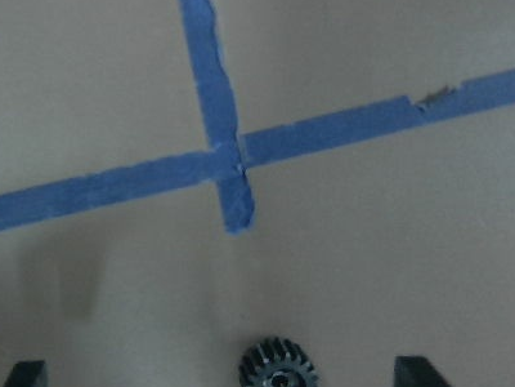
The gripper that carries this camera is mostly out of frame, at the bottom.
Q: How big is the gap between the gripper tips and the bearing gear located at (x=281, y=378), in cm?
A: About 2.7 cm.
